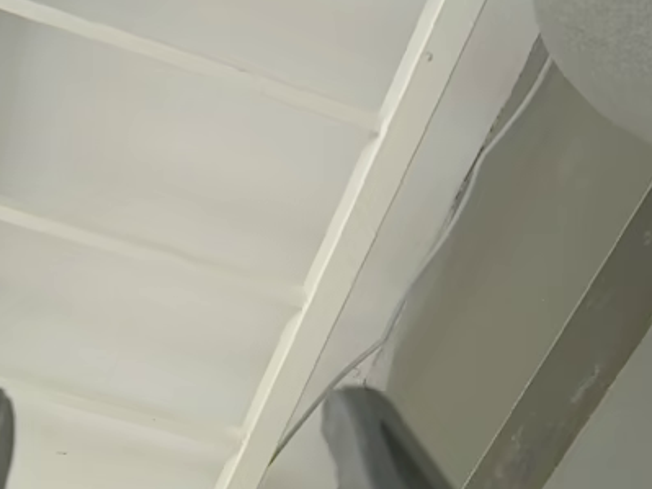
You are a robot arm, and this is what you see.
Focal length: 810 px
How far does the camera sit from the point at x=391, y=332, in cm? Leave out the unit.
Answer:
111.3
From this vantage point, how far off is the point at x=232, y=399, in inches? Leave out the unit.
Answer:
45.8
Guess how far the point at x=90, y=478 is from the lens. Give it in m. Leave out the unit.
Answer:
1.012
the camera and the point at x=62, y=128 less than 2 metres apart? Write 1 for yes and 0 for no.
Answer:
1
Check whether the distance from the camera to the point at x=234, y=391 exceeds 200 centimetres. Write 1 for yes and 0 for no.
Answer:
0
